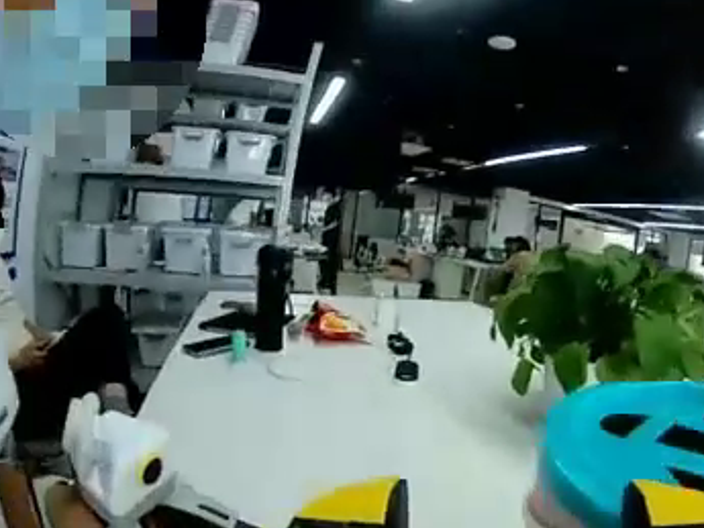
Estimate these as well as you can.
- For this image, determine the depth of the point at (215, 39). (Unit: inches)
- The point at (215, 39) sits about 88.0in away.
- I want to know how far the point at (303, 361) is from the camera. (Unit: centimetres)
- It's 88.2cm away.
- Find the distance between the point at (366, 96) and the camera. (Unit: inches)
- I'd say 190.3in.
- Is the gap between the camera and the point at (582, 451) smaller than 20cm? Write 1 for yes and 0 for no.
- 1
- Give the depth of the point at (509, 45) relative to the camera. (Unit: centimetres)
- About 305.0cm from the camera.
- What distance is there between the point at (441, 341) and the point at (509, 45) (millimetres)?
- 2957mm or so.
